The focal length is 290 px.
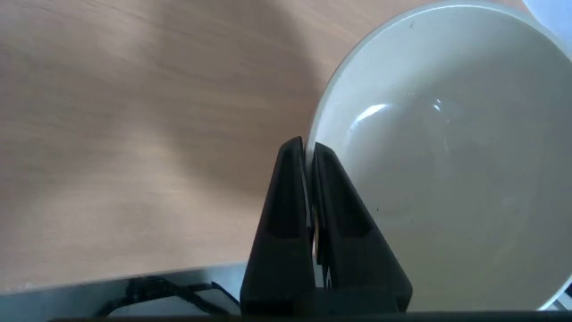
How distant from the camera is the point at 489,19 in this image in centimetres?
11.6

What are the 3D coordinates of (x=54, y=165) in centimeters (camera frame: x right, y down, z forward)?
(-9.1, 0.0, 11.2)

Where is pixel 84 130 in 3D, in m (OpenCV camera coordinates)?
(-0.085, -0.014, 0.121)

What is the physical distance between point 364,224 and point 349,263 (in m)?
0.014

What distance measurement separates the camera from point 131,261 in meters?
0.123

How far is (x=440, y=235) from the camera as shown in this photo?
15.4cm

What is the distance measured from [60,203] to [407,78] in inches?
6.32

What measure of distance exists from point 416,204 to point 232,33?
0.483 ft

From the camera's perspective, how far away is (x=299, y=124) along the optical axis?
0.652 feet

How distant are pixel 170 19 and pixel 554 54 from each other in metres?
0.181

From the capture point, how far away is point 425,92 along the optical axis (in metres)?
0.149

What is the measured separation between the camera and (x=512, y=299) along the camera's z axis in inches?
5.13

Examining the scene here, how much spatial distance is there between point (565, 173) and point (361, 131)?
0.097 m

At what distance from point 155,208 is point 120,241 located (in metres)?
0.019

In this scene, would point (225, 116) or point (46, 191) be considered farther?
point (225, 116)

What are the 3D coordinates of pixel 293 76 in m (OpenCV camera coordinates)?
(0.005, -0.061, 0.203)

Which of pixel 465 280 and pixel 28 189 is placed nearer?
pixel 28 189

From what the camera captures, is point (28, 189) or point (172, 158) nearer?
point (28, 189)

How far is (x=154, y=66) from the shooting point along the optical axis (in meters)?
0.144

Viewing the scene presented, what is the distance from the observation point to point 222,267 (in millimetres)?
149

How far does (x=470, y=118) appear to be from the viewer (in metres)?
0.152
